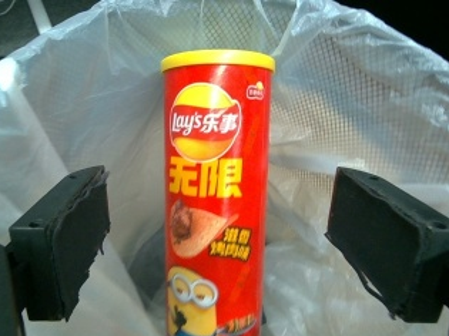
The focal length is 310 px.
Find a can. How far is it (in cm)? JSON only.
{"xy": [217, 80], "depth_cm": 16.3}
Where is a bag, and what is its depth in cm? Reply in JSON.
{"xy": [379, 111], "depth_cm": 18.3}
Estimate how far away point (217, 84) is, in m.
0.16
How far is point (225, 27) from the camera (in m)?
0.20
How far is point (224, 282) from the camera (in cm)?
17.8
